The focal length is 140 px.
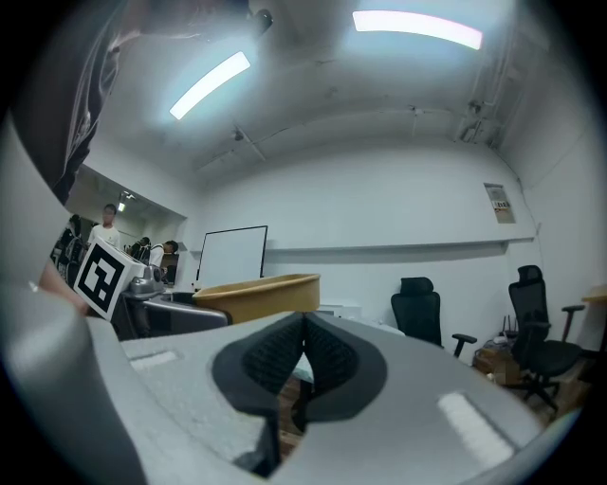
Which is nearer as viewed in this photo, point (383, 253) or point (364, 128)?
point (383, 253)

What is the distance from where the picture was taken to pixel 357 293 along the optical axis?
4.544ft

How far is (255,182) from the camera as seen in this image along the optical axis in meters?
2.183

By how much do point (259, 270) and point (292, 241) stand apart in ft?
1.641

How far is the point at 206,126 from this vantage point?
160.5 cm

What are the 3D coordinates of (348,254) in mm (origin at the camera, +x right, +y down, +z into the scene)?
(493, 146, 1524)

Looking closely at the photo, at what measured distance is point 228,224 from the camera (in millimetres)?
2142

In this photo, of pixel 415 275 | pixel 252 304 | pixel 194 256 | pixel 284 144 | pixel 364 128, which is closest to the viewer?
pixel 252 304

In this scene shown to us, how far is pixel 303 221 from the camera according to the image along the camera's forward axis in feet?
5.515

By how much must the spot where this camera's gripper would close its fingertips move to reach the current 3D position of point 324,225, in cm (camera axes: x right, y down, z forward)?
(24.2, -22.2, 146.1)

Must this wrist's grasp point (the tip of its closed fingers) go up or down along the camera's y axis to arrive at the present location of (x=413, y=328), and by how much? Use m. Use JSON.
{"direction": "down", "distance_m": 0.717}

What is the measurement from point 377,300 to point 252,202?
6.851 ft

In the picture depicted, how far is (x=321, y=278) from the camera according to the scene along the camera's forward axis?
1556 mm

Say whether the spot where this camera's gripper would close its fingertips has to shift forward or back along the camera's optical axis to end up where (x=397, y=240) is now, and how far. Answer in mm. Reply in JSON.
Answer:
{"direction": "forward", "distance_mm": 1155}

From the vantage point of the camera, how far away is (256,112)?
1490mm

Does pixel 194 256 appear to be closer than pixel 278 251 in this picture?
No

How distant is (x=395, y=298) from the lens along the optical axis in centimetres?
112.4

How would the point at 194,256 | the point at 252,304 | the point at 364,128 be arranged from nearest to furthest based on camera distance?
1. the point at 252,304
2. the point at 364,128
3. the point at 194,256

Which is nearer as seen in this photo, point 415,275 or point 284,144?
point 415,275

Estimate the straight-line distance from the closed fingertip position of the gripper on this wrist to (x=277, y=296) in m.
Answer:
0.051

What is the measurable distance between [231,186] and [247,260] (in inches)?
64.44

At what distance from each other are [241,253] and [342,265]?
47.15 inches

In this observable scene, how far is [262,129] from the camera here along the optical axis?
175.2cm

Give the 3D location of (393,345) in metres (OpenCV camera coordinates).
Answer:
(0.054, 0.064, 0.067)

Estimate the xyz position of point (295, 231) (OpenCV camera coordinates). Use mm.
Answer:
(-97, -112, 1673)

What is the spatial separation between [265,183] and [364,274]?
1892 mm

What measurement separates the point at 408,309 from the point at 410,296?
0.409 feet
